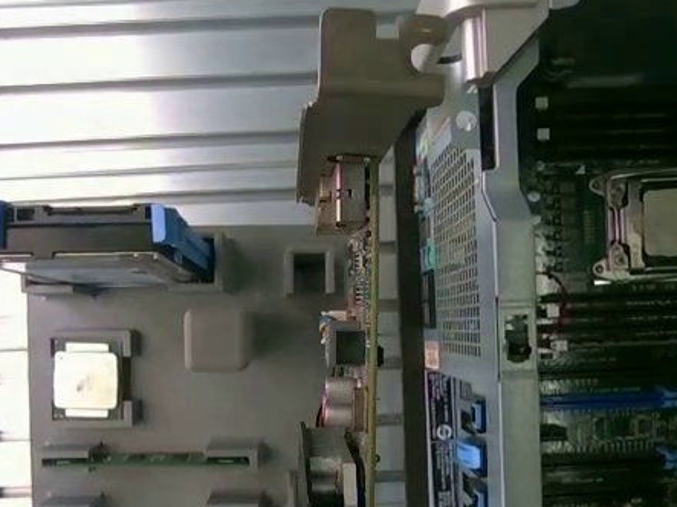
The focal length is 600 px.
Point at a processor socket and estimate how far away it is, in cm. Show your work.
Position in the image: (668, 214)
Edges: (665, 169), (669, 279)
Size in the image = sqrt((669 - 665)^2 + (279 - 169)^2) = 110 px
Physical size: about 7.3 cm
Distance from the camera = focal length * physical size / size in the image = 600 * 7.3 / 110 = 39.8 cm
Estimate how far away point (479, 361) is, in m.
0.282
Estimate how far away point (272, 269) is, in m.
0.415
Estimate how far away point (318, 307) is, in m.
0.416
